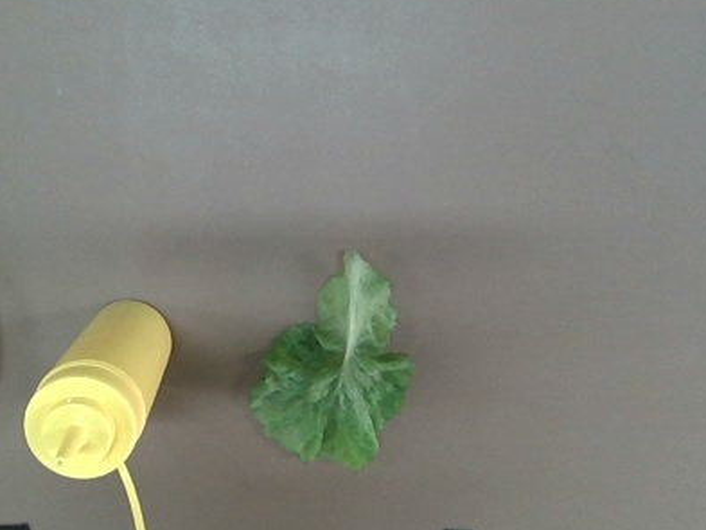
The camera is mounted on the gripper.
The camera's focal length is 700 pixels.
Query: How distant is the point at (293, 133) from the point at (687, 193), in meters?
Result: Best guess: 0.298 meters.
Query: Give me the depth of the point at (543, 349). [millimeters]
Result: Estimated at 559 millimeters.
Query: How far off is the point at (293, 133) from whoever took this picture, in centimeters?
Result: About 50.7 centimeters from the camera.
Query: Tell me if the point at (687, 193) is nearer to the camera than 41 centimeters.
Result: no
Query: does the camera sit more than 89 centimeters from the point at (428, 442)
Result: no
